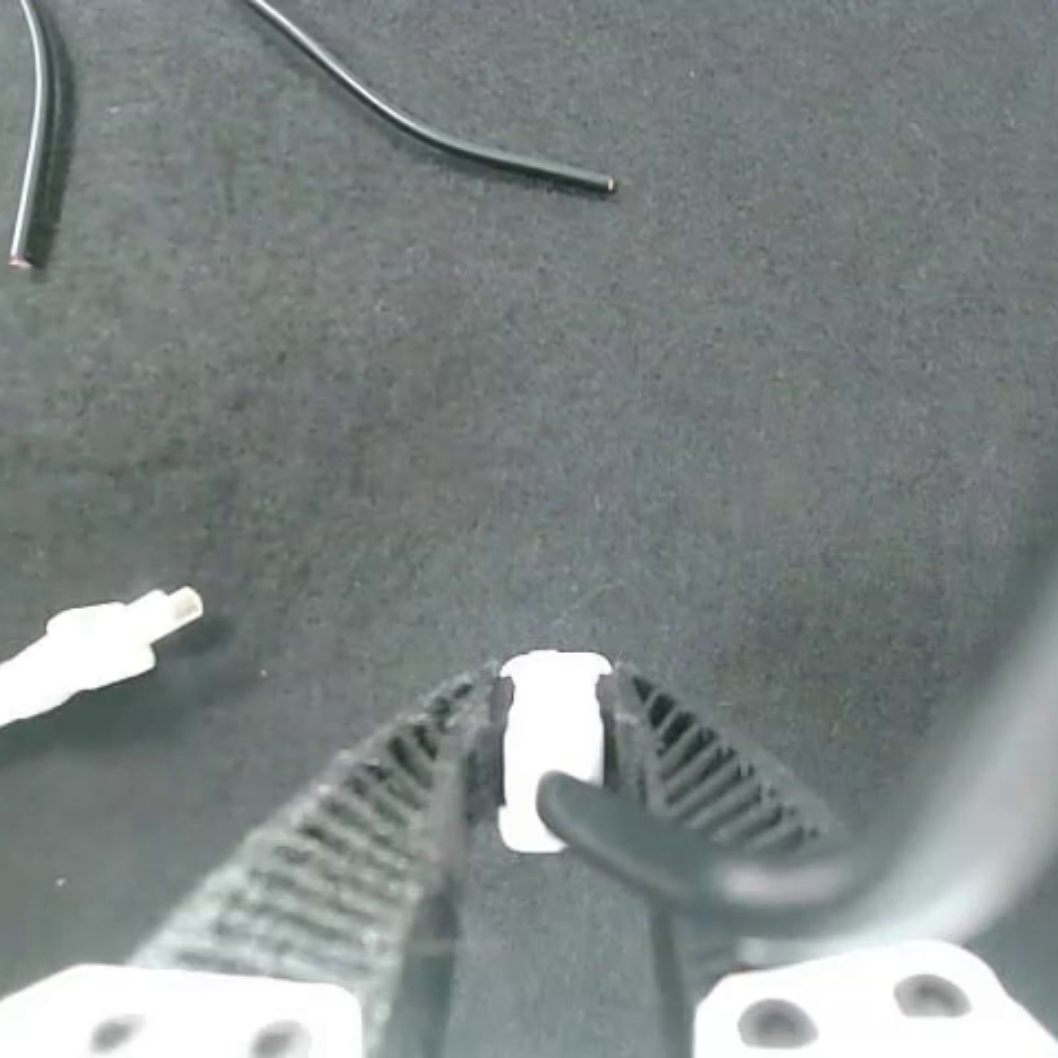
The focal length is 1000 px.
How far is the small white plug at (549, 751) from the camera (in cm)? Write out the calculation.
Real size ≈ 1.2 cm
Edges: (504, 751), (605, 752)
Size in pixels = √((605 − 504)² + (752 − 751)²) = 101 px
Depth = focal length × real size / size in pixels = 1000 × 1.2 / 101 = 11.9 cm
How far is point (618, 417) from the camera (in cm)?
20.3
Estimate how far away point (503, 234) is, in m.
0.210
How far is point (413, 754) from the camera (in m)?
0.103
